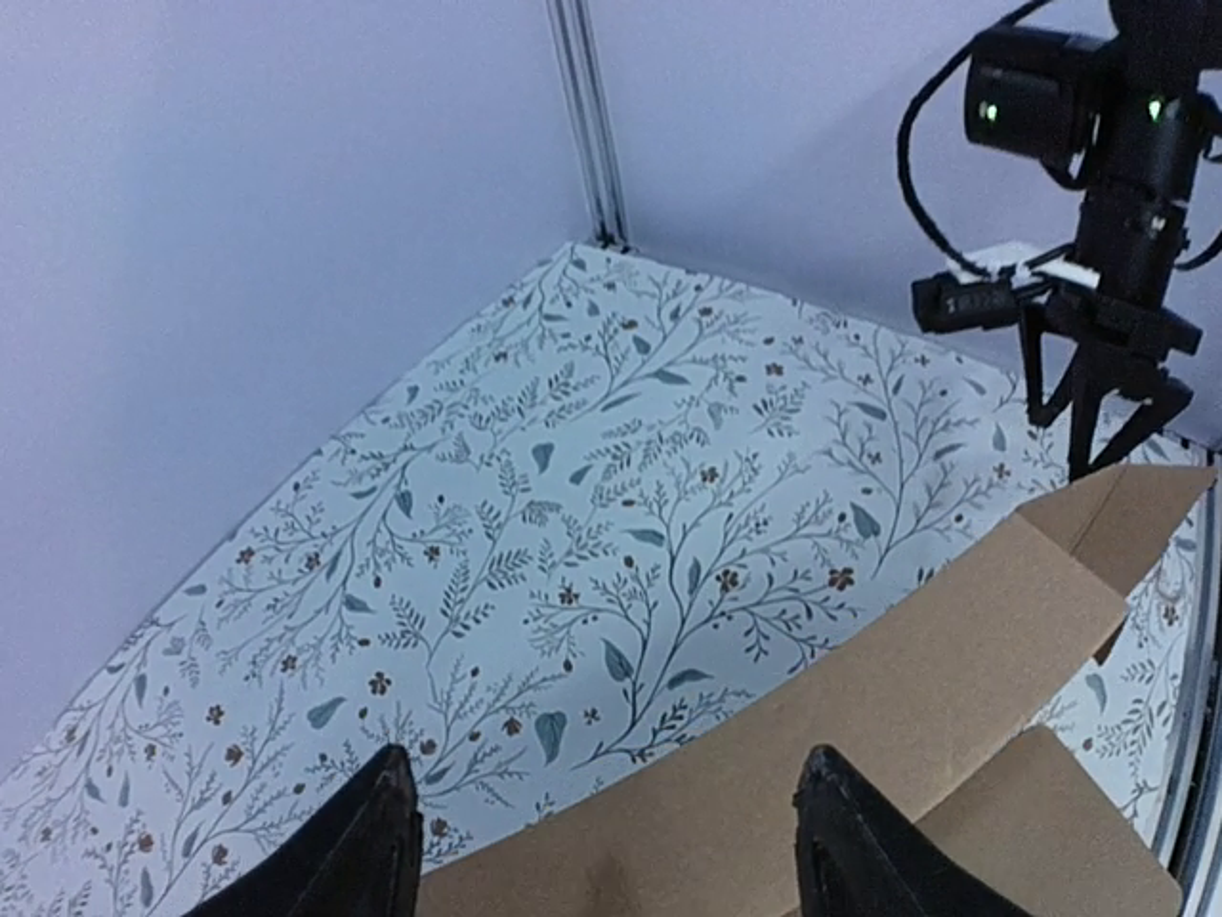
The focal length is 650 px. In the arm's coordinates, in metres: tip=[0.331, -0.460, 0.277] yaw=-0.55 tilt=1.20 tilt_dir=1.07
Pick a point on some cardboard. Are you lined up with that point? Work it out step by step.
Cardboard: at (930, 688)
Going straight down, the gripper lands at: (652, 856)
Error right in the image ≈ 0.085 m
Error up in the image ≈ 0.039 m
Image right, in the arm's axes = (cos(yaw), sin(yaw)) = (cos(-0.55), sin(-0.55)) = (0.853, -0.523)
Image up, in the arm's axes = (-sin(yaw), cos(yaw)) = (0.523, 0.853)
Move = error right · image right + error up · image up = 0.085 · (0.853, -0.523) + 0.039 · (0.523, 0.853) = (0.093, -0.011) m
New position = tip + move = (0.331, -0.460) + (0.093, -0.011) = (0.424, -0.471) m
Distance to move = √(0.093² + (-0.011)²) = 0.094 m
Lined up (within 0.02 m)? 0.094 ≥ 0.02, so no
